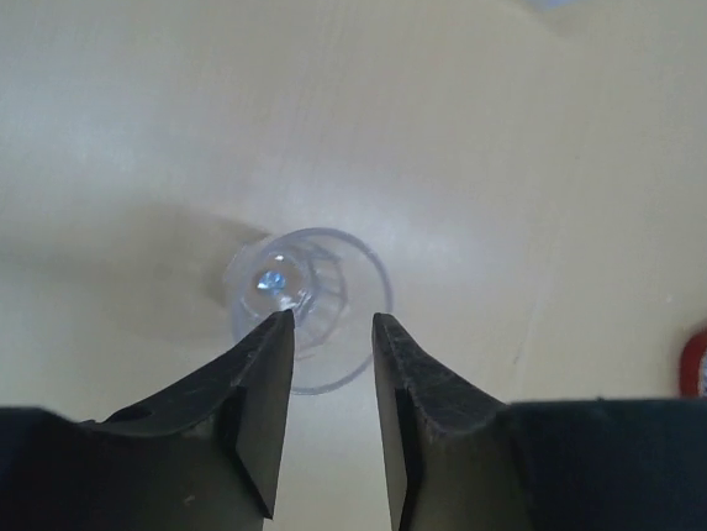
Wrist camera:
> How distant is point (310, 284) from point (555, 145)? Report lengths in centimeters. Digits only.
18.6
> Estimate depth: point (281, 45). Report lengths in centimeters. Digits only.
23.2
> In this picture, how far from the camera is point (555, 145)? Report lengths in centimeters. Digits only.
31.1
> How far is point (316, 371) from me, looking through this camera? Report lengths in centimeters. Digits only.
26.0
> the depth at point (20, 125)? Report lengths in centimeters. Digits only.
19.4
> Can you tell how far point (219, 524) is from the camera? Report lengths in centimeters. Digits only.
7.1
